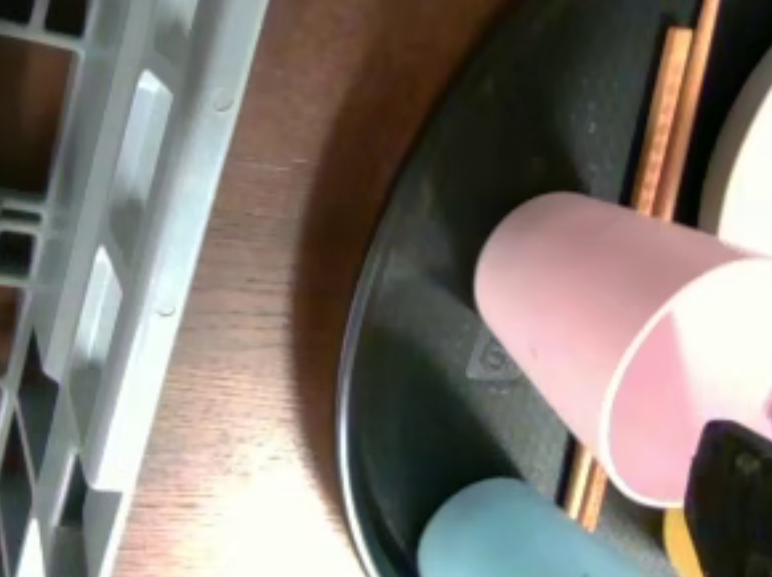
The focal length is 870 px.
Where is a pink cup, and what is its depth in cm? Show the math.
Location: (658, 328)
Opposite edges: (552, 402), (737, 251)
Span in pixels = √((737 - 552)² + (402 - 251)²) = 239 px
True span ≈ 6.6 cm
Distance = focal length · true span / span in pixels = 870 · 6.6 / 239 = 24.0 cm
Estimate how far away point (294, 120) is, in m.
0.268
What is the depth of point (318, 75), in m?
0.265
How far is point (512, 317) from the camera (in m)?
0.275
